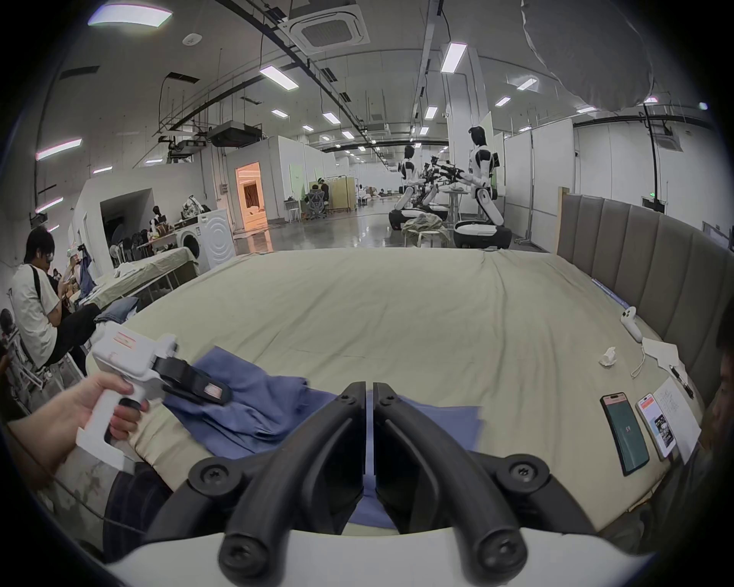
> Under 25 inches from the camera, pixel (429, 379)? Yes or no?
Yes
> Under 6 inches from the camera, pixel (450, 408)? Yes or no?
No
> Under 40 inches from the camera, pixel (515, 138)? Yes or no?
No
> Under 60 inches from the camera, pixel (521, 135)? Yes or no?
No
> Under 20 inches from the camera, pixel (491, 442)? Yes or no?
Yes
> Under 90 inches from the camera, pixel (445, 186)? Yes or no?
No
